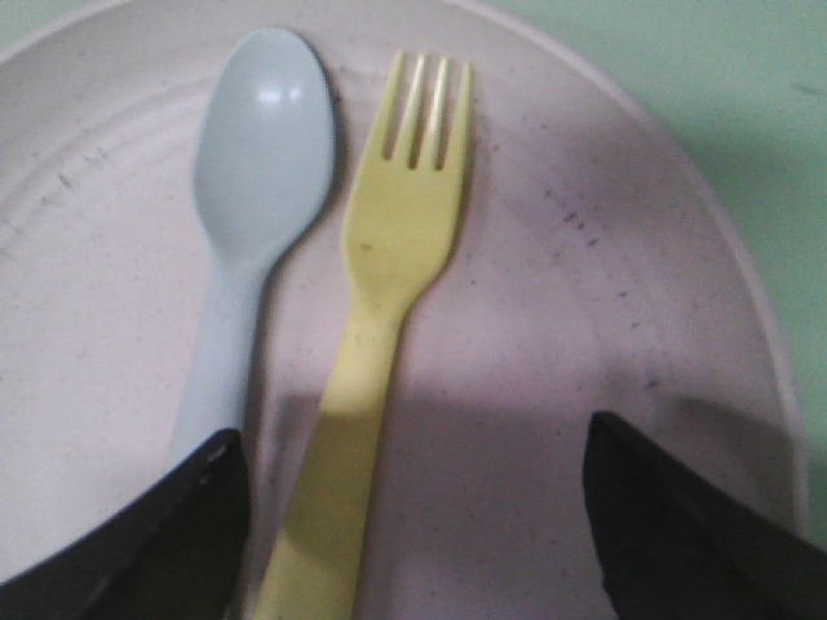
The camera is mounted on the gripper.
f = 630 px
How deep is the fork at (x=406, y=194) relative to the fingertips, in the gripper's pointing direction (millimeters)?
42
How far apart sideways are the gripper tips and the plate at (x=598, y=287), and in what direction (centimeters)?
4 right
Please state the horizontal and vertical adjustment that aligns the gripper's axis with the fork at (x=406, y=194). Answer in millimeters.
4 left and 42 up
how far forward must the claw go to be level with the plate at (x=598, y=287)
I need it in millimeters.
39
